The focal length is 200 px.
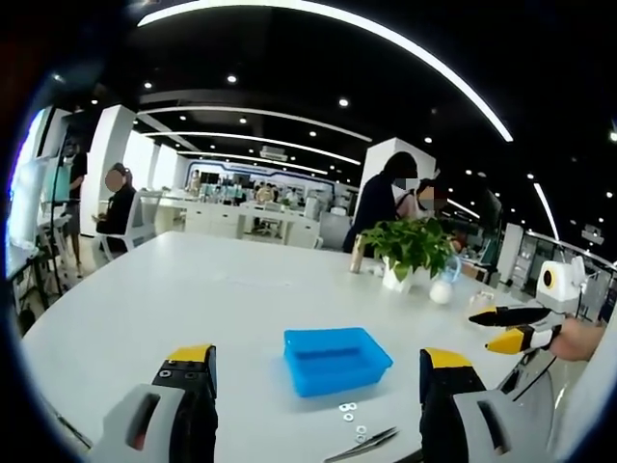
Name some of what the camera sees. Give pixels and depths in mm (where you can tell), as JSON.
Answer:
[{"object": "container", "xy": [336, 356], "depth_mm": 371}, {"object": "tweezers", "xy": [362, 448]}]

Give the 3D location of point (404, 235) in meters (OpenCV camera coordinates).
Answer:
(0.323, -0.056, 0.728)

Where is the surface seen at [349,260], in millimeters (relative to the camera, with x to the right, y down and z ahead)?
(169, 60, 1152)

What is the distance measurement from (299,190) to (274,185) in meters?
0.68

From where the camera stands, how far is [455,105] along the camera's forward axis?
160.0 centimetres

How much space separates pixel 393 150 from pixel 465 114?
130.7 cm

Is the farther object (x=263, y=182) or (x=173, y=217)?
(x=263, y=182)

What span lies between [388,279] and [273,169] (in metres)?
4.95

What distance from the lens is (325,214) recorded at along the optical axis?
2.78 metres

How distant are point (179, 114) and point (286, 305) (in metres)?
4.67

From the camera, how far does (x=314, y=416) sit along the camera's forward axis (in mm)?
225

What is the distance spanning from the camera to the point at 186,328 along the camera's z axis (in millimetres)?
334

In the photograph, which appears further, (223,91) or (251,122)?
(251,122)

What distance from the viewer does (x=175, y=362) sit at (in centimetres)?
7.1

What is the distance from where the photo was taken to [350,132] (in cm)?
319.2

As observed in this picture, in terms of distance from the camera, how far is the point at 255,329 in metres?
0.41

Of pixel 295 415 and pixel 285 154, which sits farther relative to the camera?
pixel 285 154

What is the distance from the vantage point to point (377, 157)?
122.97 inches
